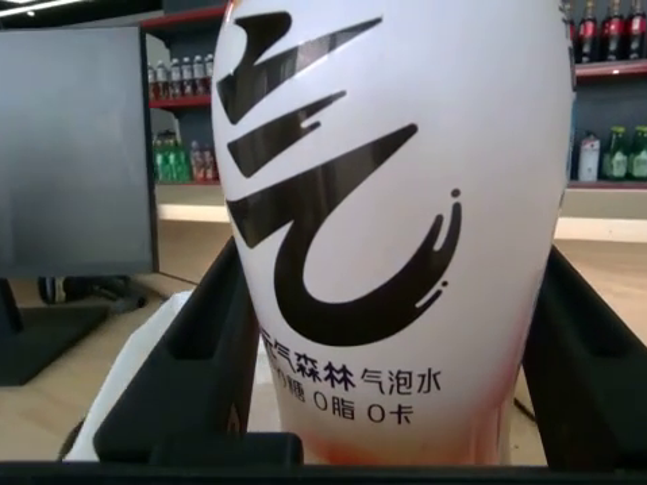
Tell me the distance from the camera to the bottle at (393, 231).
0.067 m

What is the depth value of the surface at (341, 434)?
0.090 m

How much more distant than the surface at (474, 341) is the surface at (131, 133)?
0.425 m

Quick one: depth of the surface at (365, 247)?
0.069 m

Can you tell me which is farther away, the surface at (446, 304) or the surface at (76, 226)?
the surface at (76, 226)

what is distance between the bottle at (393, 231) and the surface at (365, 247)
0.005 m

